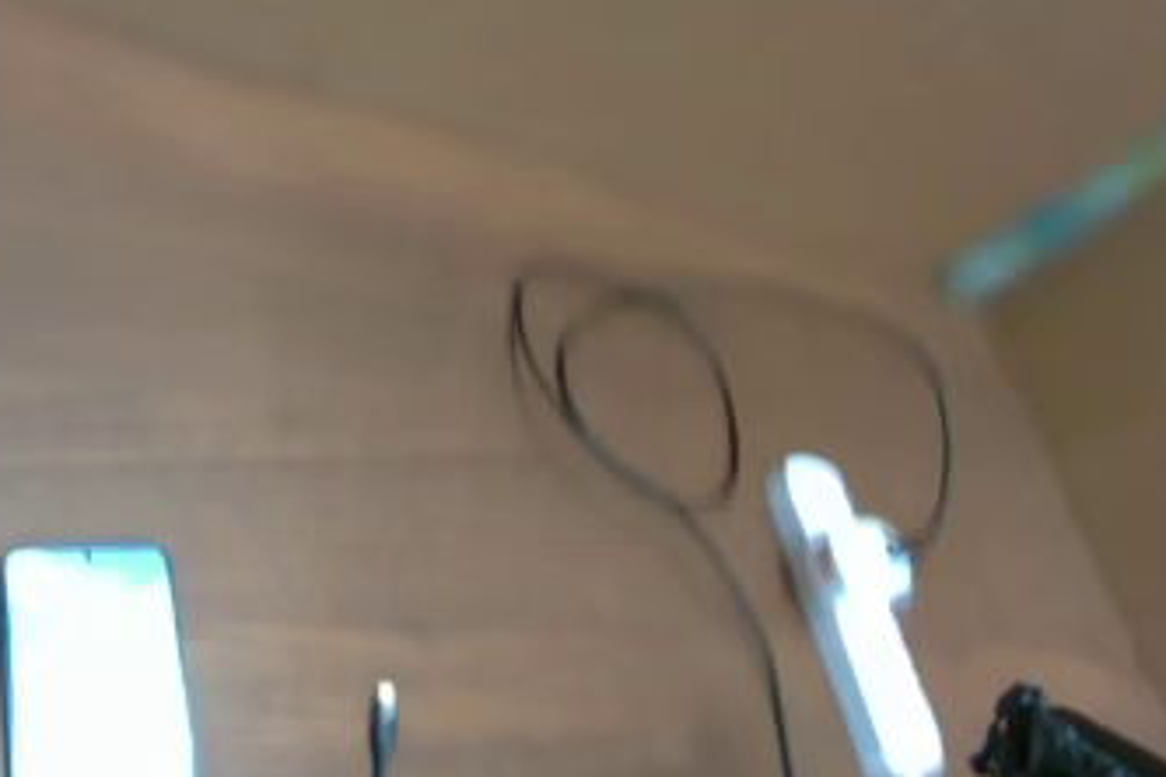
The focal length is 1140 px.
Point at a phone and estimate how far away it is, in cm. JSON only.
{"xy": [99, 754], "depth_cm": 46.6}
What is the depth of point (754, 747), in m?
0.669
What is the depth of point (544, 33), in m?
0.762
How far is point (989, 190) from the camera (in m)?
1.006
